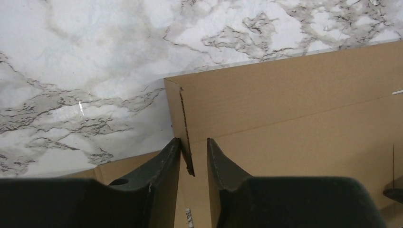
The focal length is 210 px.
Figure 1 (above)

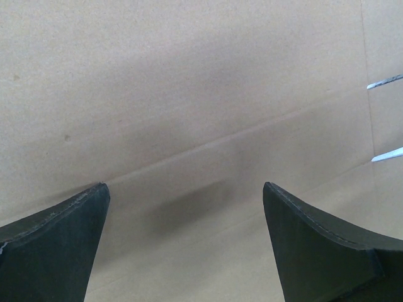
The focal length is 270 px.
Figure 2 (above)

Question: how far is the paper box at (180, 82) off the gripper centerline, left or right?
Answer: 0.1 in left

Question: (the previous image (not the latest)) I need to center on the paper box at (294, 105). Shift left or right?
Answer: right

